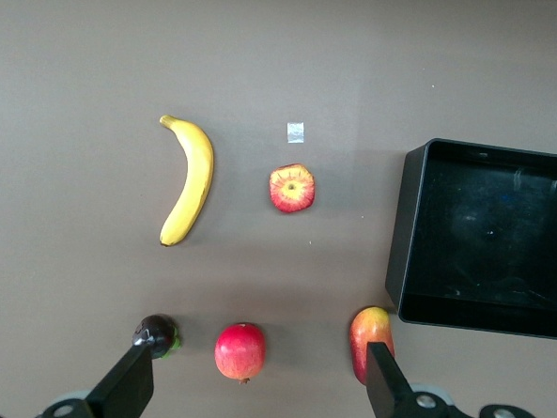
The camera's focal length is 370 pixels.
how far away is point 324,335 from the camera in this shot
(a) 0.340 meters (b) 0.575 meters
(b) 0.575 meters
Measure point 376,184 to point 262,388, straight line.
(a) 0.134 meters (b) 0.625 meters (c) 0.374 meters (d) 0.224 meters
(c) 0.374 meters
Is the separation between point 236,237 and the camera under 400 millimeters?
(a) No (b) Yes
(a) No
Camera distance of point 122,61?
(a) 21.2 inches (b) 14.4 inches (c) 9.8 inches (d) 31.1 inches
(a) 21.2 inches
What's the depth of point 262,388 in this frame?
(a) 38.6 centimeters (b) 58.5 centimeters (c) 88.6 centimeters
(b) 58.5 centimeters
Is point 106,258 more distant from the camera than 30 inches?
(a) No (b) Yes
(a) No
